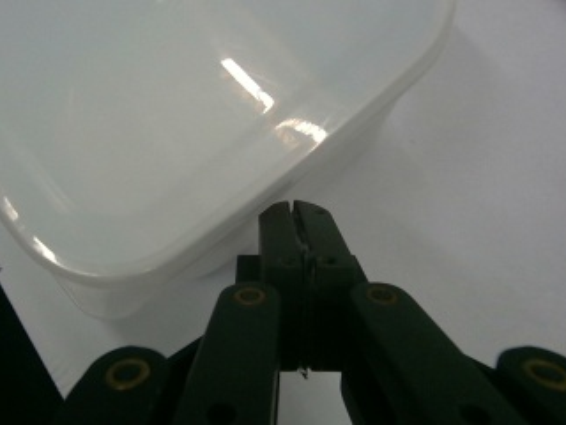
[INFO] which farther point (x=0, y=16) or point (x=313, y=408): point (x=0, y=16)
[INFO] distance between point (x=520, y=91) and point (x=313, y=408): 14.3 cm
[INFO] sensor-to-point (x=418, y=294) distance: 14.1 cm
